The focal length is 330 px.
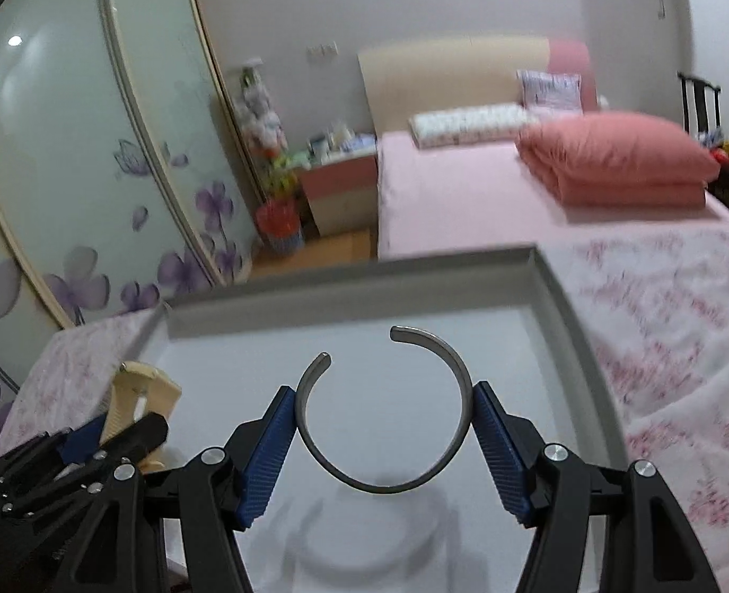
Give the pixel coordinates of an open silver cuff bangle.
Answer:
(385,484)

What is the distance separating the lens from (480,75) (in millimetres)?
1526

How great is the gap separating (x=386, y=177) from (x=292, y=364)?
1.239 meters

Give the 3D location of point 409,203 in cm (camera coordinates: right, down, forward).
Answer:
(15.0, -32.0, 108.5)

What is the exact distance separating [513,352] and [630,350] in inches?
3.15

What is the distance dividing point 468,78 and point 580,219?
51.26 inches

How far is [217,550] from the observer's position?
0.139 ft

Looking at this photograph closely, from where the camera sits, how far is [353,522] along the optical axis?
12.7 cm

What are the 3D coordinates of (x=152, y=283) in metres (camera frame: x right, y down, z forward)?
(-0.888, -0.059, 1.160)

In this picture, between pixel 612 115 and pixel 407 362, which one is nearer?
pixel 407 362

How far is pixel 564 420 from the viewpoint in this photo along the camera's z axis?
0.135 metres

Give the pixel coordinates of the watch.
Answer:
(140, 392)

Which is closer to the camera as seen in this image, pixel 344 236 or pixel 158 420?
pixel 158 420

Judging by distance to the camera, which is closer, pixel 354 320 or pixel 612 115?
pixel 354 320

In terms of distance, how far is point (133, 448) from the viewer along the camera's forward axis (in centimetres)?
11.0

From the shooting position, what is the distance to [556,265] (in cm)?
22.5

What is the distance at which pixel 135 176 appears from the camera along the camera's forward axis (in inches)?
42.21

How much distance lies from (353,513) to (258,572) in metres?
0.060

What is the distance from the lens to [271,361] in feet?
0.732
